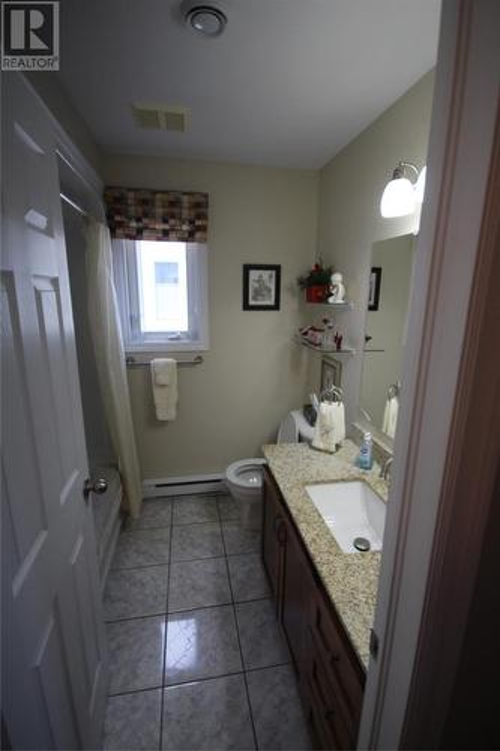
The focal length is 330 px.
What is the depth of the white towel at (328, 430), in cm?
174.1
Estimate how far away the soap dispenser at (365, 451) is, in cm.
156.5
